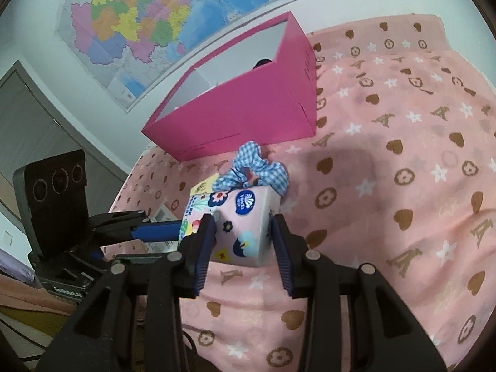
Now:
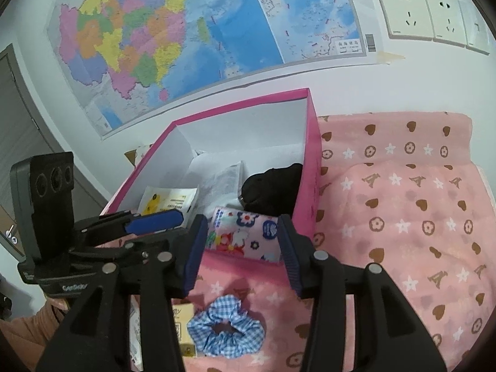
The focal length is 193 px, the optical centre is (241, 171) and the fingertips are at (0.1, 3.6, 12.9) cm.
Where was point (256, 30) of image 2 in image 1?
out of view
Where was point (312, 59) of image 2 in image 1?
out of view
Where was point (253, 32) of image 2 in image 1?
out of view
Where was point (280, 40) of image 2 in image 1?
out of view
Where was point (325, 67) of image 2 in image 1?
out of view
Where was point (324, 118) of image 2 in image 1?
[311, 33]
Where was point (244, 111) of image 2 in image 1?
[247, 40]
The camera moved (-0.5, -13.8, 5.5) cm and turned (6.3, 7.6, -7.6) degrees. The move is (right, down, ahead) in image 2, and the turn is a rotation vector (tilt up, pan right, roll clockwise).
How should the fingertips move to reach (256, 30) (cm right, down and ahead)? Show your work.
Same point in image 1: out of view, so can't triangulate
Depth ≈ 23.3 cm
Right of the camera ≈ 2.3 cm
Down from the camera ≈ -21.2 cm
From the fingertips = (right, down, depth) - fingertips = (2.3, -21.2, 23.3) - (0.1, 3.6, 12.9) = (2.2, -24.8, 10.4) cm
Between the fingers? no
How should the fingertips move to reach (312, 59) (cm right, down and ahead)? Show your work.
Same point in image 1: out of view, so can't triangulate
Depth ≈ 24.0 cm
Right of the camera ≈ 10.7 cm
Down from the camera ≈ -16.9 cm
From the fingertips = (right, down, depth) - fingertips = (10.7, -16.9, 24.0) - (0.1, 3.6, 12.9) = (10.6, -20.5, 11.1) cm
Between the fingers? no
